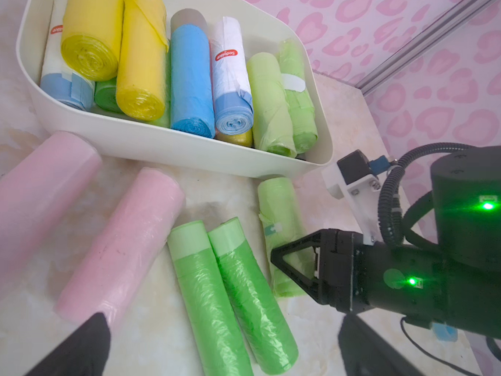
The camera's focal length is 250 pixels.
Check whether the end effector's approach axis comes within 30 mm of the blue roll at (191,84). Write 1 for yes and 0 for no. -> 0
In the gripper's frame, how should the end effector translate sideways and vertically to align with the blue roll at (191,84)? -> 32 mm left, 61 mm up
